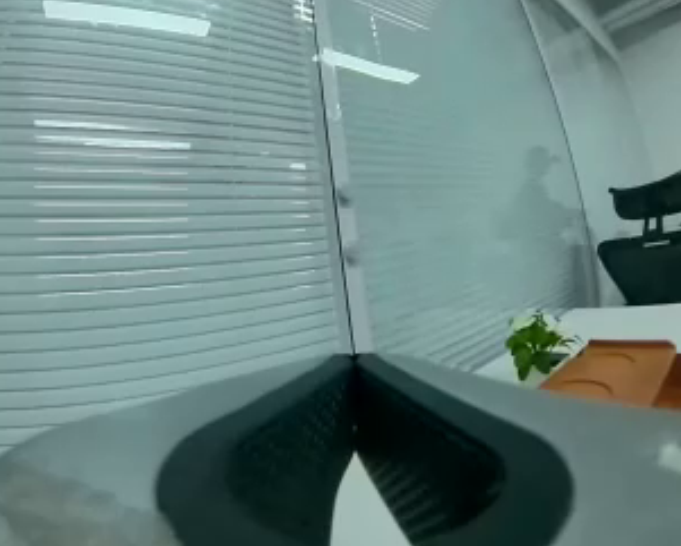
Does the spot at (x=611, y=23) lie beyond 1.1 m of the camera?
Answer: Yes.
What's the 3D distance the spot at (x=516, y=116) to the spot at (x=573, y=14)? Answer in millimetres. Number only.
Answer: 1459
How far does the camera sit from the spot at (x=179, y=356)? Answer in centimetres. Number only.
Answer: 42.8
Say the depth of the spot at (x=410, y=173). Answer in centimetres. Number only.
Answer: 63.6
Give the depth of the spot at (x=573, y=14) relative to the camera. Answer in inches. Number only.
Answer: 55.7
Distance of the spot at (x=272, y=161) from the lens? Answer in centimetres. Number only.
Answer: 49.6
